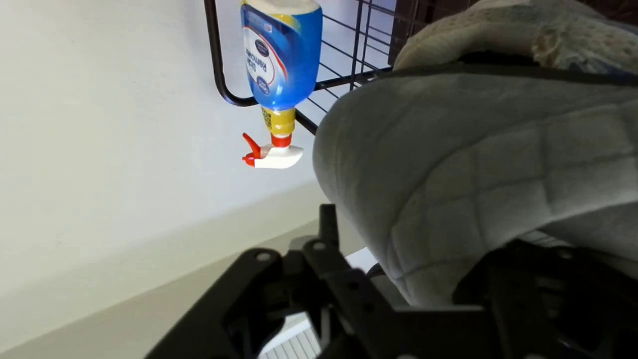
1. Give the depth of pixel (453, 199) relative to the camera. (in millimetres)
It's about 118 mm away.
2. I'd like the distance from the camera to pixel (295, 338). (in millimetres)
Looks like 1423 mm.
3. Range to pixel (451, 259)? (in millimetres)
Pixel (451, 259) sits about 117 mm away.
4. What distance is pixel (504, 279) from the camera at? (in millimetres)
Its depth is about 98 mm.
5. distance from camera to pixel (88, 128)? (in millimetres)
768 mm, roughly.
6. What's the range from the camera to pixel (100, 234)? (in millimetres)
Its depth is about 946 mm.
7. how far away is pixel (194, 163) from the camera in this shot
(in millimetres)
Close to 988 mm.
